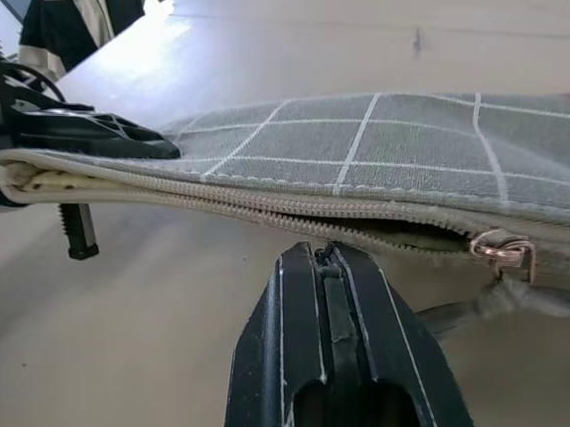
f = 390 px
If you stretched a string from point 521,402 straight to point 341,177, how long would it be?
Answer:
7.3 centimetres or so.
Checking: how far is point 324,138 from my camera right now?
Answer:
Point 324,138 sits about 12.4 centimetres away.
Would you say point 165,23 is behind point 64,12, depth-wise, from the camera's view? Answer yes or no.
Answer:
no
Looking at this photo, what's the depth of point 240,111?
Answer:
Close to 16.0 centimetres.
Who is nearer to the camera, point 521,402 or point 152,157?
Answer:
Point 521,402, I think.
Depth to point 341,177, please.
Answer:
It's about 10.2 centimetres away.
